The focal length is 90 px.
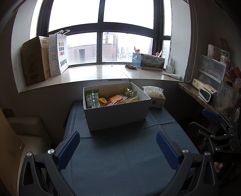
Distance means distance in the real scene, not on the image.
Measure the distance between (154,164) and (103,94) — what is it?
436 millimetres

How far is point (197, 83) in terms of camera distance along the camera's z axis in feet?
1.955

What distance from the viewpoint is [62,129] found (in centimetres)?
69.1

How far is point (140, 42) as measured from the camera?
3.140 ft

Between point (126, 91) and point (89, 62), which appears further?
point (89, 62)

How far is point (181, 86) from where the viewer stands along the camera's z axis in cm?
65.1

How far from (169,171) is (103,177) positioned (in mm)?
228

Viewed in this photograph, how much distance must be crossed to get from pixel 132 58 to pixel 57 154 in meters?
1.139

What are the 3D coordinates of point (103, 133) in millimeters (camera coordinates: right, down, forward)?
(-64, 124, 376)

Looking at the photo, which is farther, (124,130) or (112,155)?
(124,130)

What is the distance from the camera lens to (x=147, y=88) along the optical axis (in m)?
0.529

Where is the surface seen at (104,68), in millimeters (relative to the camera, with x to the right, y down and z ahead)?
(-135, -330, 807)

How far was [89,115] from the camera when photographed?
1.088ft

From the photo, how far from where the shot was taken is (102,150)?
1.013 feet

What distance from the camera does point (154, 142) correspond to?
0.347m

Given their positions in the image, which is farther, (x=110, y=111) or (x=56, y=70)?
(x=56, y=70)

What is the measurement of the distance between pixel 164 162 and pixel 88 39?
122.0cm
